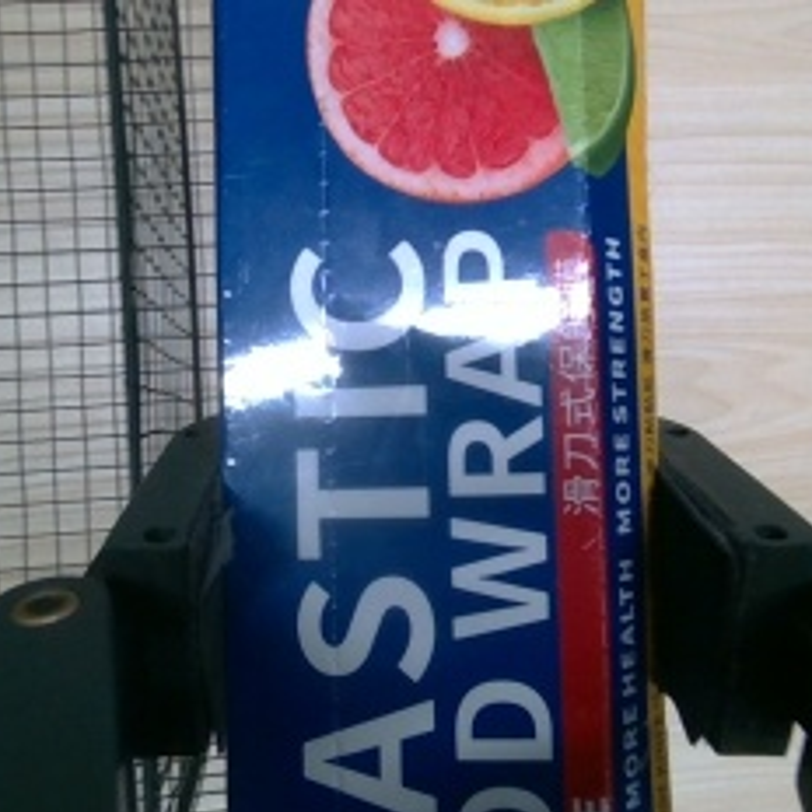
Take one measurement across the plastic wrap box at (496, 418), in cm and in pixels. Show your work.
Physical span ≈ 4.6 cm
Opposite edges: (223, 422), (647, 417)
Span in pixels = √((647 - 223)² + (422 - 417)²) = 424 px
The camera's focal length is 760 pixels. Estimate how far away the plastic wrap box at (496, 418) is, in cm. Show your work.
Depth = focal length × physical span / span in pixels = 760 × 4.6 / 424 = 8.2 cm
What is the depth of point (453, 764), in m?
0.079
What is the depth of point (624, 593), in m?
0.080
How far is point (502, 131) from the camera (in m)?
0.084
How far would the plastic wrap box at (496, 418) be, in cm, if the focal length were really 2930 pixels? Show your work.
Depth = focal length × physical span / span in pixels = 2930 × 4.6 / 424 = 31.8 cm
